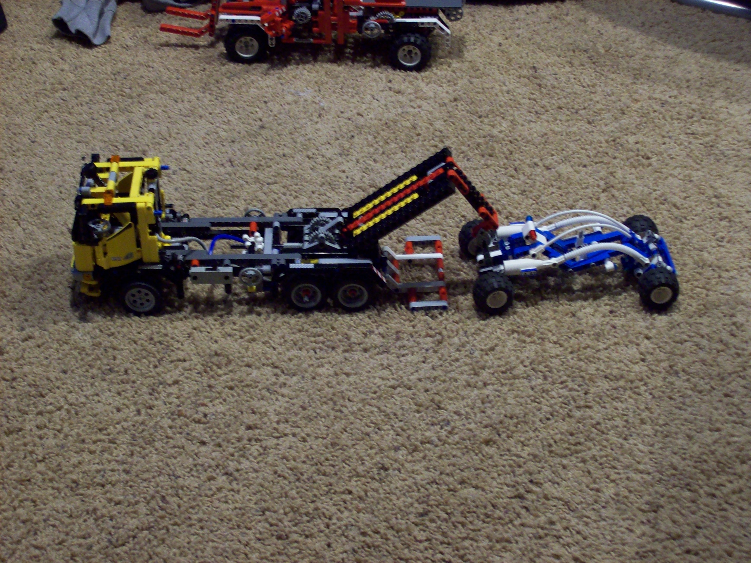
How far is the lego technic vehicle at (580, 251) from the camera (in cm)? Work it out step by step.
Edges: (462, 254), (669, 250)
Actual size: about 21.7 cm
Apparent size = sqrt((669 - 462)^2 + (254 - 250)^2) = 207 px
Focal length: about 1520 px
Depth = focal length * actual size / apparent size = 1520 * 21.7 / 207 = 159.3 cm
